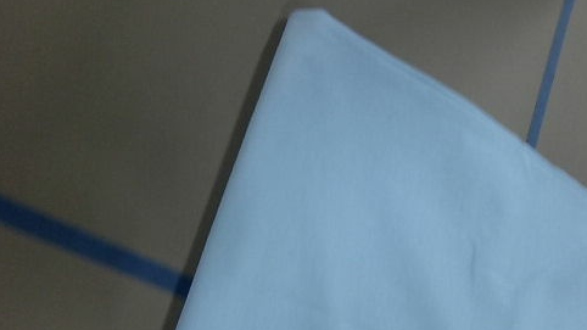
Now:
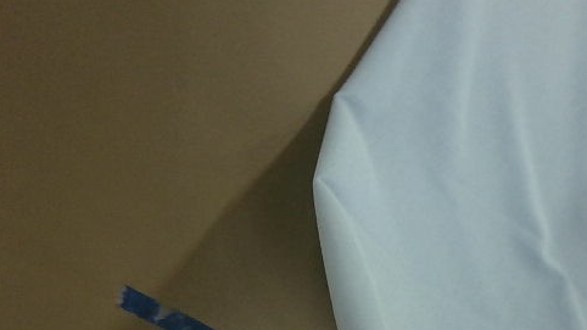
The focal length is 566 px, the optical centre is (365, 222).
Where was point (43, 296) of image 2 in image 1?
out of view
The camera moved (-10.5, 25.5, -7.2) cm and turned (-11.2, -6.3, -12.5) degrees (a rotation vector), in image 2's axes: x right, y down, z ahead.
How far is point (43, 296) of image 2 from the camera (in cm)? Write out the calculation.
Same point in image 1: out of view, so can't triangulate
Depth by eye ≈ 24.9 cm
